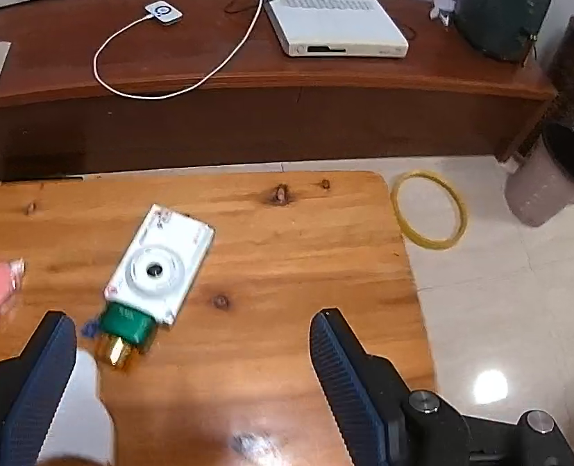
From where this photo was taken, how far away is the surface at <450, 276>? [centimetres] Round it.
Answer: 116 cm
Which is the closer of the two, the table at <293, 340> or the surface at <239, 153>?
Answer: the table at <293, 340>
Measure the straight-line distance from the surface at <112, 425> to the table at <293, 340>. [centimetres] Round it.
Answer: 15 cm
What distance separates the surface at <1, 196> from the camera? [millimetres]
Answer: 334 mm
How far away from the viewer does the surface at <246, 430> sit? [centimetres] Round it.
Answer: 29 cm
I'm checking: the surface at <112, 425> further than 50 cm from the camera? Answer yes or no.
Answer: no
